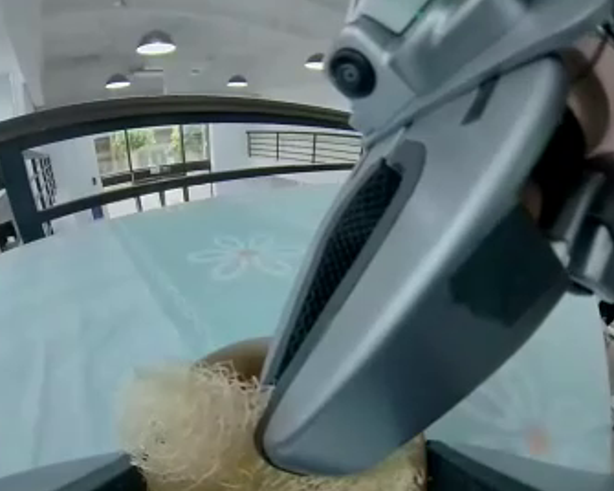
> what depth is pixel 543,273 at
5.2cm.
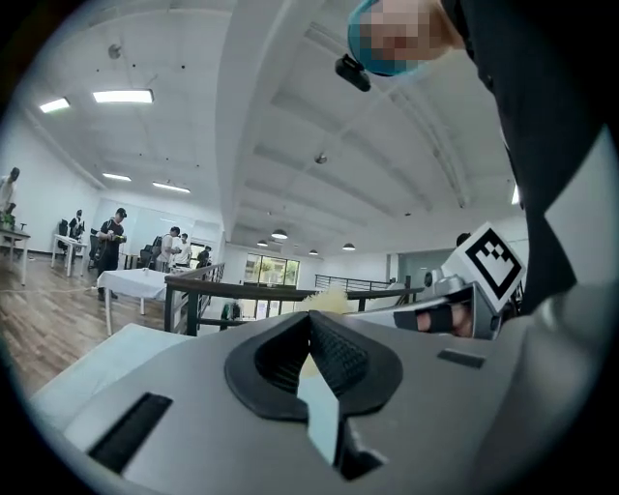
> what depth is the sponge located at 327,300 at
15.7cm.
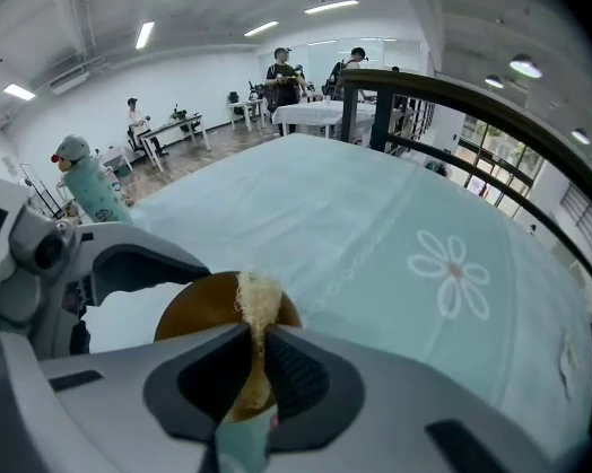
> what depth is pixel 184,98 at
332.6cm.
